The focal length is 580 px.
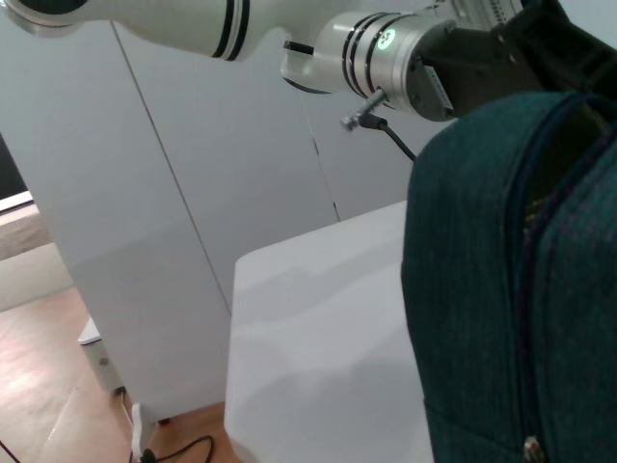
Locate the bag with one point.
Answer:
(510,289)

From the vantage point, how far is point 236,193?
1.612 m

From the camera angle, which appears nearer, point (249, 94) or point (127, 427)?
point (249, 94)

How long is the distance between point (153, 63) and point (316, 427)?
1.278m

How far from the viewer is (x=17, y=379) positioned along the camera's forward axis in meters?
2.701

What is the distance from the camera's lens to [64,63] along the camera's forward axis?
1.483 metres

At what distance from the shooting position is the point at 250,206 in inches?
64.09

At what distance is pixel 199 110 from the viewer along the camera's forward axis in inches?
59.52

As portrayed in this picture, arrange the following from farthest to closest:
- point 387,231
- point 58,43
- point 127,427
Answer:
point 127,427, point 58,43, point 387,231

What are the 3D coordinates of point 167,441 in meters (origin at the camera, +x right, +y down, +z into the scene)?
(-0.496, 0.700, 1.980)

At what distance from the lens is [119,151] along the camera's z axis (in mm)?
1577

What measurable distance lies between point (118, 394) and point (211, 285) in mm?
881

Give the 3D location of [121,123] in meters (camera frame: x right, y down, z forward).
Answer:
(-0.506, -0.287, 1.543)

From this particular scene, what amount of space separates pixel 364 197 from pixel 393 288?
1044mm

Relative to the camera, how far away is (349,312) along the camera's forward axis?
537 mm

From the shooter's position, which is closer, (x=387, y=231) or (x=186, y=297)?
(x=387, y=231)

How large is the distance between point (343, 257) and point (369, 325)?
17.3cm

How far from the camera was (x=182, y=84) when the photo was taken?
4.869 feet
